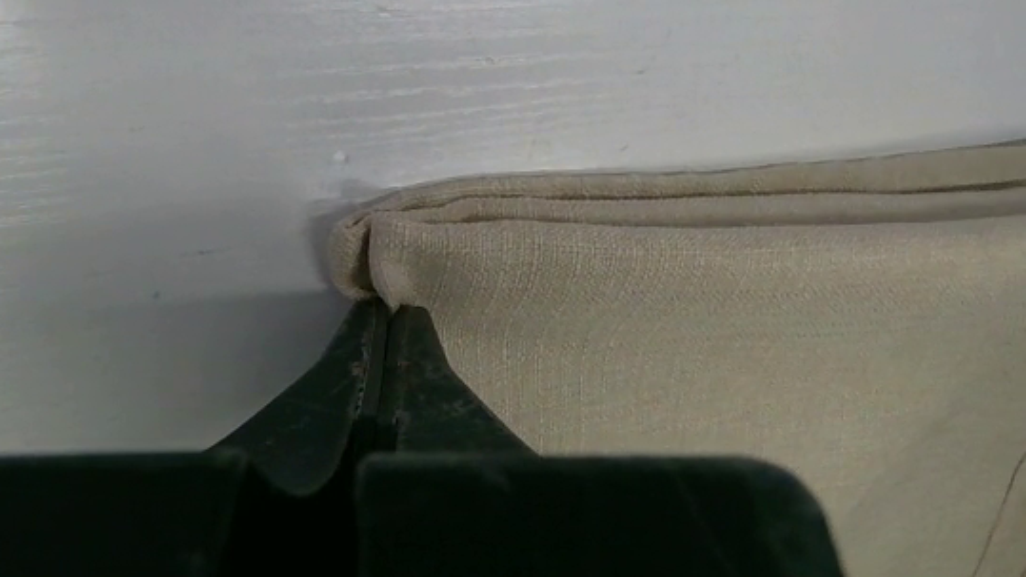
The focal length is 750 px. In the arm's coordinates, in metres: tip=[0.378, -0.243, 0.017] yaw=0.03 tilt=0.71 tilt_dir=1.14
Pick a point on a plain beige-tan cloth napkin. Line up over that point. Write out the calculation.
Plain beige-tan cloth napkin: at (811, 318)
Spot straight below the gripper: (386, 309)
Error right in the image ≈ 0.107 m
Error up in the image ≈ -0.014 m
Image right, in the arm's axes = (cos(yaw), sin(yaw)) = (cos(0.03), sin(0.03)) = (1.000, 0.030)
Image up, in the arm's axes = (-sin(yaw), cos(yaw)) = (-0.030, 1.000)
Move = error right × image right + error up × image up = 0.107 × (1.000, 0.030) + (-0.014) × (-0.030, 1.000) = (0.107, -0.011) m
Goal = tip + move = (0.378, -0.243) + (0.107, -0.011) = (0.485, -0.254) m
Distance to move = √(0.107² + (-0.011)²) = 0.108 m
Already lined up (within 0.02 m)? 0.108 ≥ 0.02, so no
